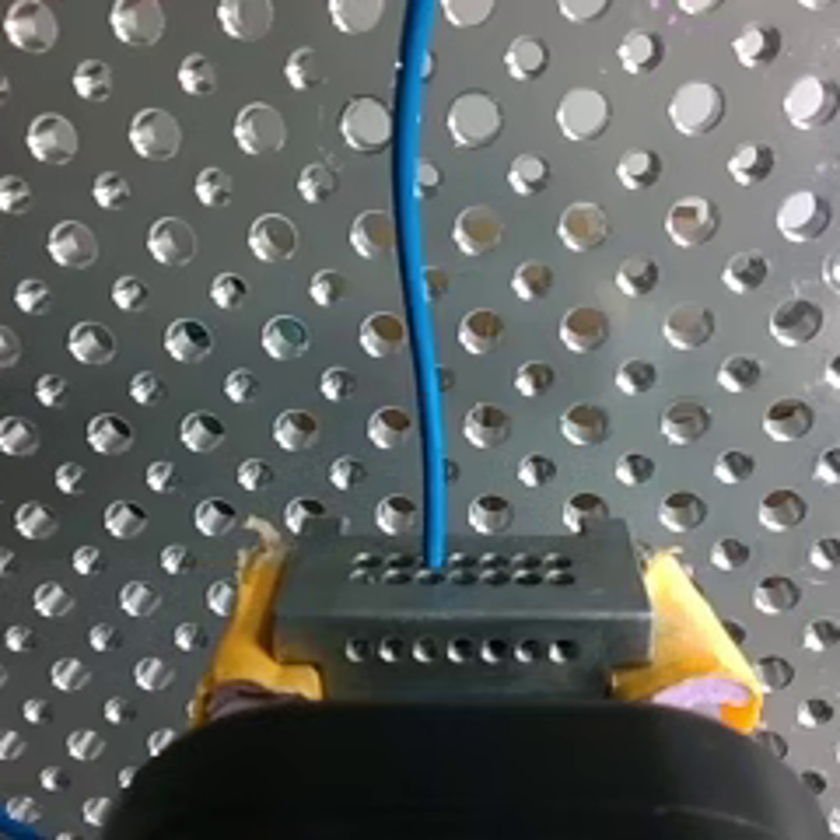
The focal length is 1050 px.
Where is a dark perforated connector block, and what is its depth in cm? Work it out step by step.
Pixel: (516, 621)
Edge pixels: (278, 609), (649, 609)
Span in the image = 649 − 278 = 371 px
True span ≈ 4.0 cm
Depth = focal length × true span ÷ span in the image = 1050 × 4.0 ÷ 371 = 11.3 cm
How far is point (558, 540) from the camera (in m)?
0.126
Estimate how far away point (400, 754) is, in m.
0.082
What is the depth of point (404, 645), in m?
0.115
